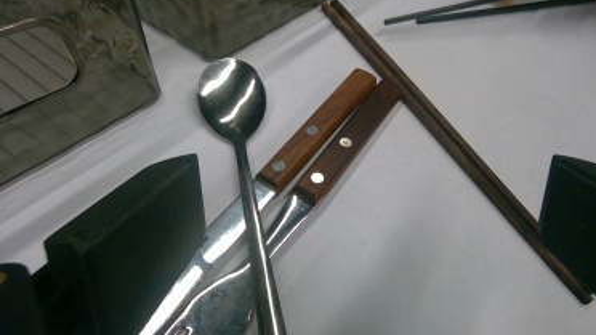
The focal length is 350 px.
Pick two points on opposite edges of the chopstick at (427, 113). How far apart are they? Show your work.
Actual size: about 24.4 cm
Endpoints: (330, 4), (591, 298)
Size in pixels = sqrt((591 - 330)^2 + (298 - 4)^2) = 393 px
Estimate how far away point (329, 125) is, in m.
0.18
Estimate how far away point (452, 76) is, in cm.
24.4
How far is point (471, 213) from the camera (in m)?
0.17
